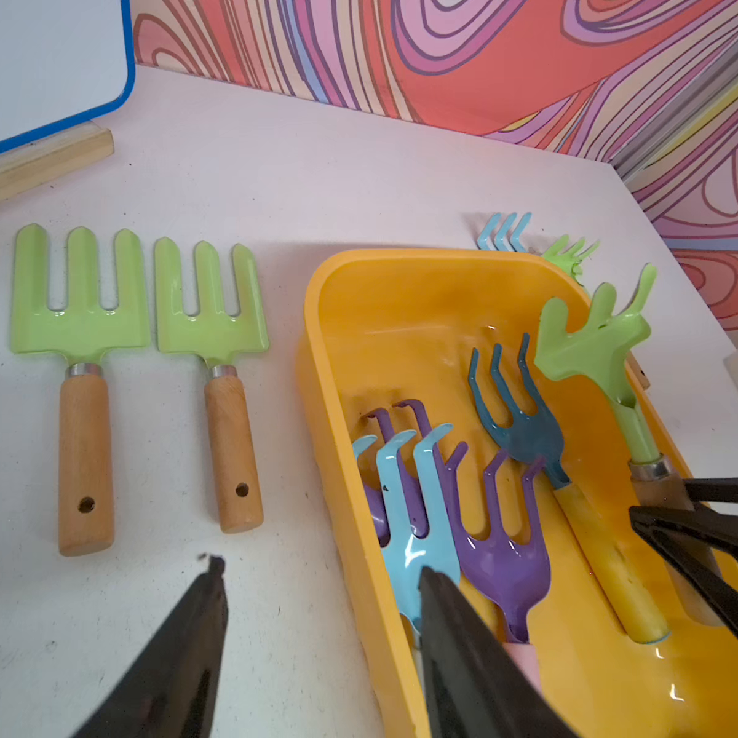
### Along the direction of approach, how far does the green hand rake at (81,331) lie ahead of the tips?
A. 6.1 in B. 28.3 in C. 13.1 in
A

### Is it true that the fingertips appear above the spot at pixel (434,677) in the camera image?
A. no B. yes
B

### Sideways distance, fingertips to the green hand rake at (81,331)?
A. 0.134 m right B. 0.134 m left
B

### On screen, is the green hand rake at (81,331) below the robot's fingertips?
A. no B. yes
A

